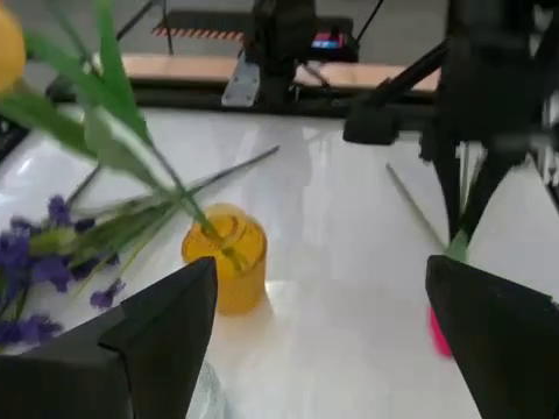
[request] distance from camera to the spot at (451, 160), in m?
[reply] ~0.269 metres
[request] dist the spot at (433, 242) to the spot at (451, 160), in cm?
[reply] ~16.8 centimetres
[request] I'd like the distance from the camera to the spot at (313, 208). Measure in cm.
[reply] ~45.5 centimetres
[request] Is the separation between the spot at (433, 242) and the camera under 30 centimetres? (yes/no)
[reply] no
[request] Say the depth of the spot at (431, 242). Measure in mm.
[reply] ~413 millimetres
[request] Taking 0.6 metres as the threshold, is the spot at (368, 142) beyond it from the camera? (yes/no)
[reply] no
